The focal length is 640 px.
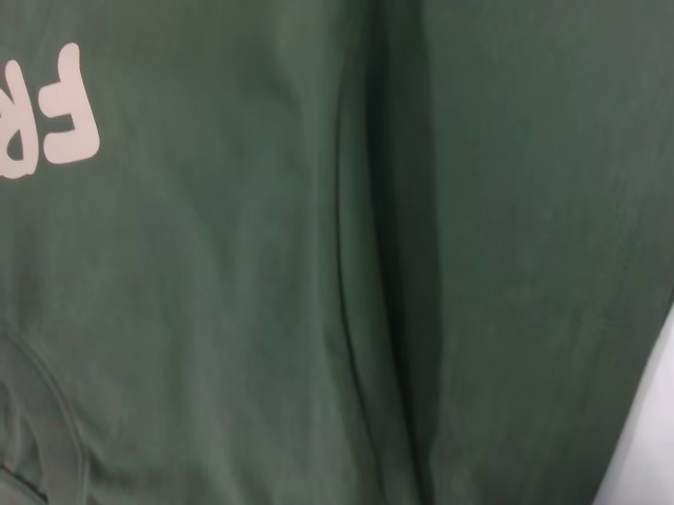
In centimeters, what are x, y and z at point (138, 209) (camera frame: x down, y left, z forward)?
(-1.9, 8.4, 26.2)

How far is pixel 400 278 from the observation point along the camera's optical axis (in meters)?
0.211

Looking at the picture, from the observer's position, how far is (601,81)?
0.183 metres

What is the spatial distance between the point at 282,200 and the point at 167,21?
0.292 ft

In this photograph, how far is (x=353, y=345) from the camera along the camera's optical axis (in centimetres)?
20.6

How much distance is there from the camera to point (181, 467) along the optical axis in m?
0.254

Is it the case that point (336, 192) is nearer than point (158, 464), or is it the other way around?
point (336, 192)

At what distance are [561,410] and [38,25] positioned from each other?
0.264 meters

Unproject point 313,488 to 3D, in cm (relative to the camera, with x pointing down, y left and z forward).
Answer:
(7.9, 1.0, 21.8)

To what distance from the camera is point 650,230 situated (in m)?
0.178

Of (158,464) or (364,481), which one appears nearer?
(364,481)

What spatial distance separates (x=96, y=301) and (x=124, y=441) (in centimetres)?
6.0

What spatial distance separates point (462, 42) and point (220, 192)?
0.336 ft

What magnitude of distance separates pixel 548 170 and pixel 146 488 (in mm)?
199

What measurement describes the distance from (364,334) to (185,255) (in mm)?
87

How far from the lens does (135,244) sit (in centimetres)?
26.4

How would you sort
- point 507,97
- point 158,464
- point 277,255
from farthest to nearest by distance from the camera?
point 158,464
point 277,255
point 507,97

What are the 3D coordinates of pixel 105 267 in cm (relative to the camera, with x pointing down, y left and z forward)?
(0.5, 10.0, 27.2)

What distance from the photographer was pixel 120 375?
26.9 centimetres

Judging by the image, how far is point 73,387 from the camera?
0.281m

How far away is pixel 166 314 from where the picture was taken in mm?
257

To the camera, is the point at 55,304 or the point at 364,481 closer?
the point at 364,481

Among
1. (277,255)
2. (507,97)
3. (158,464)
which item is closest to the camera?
(507,97)
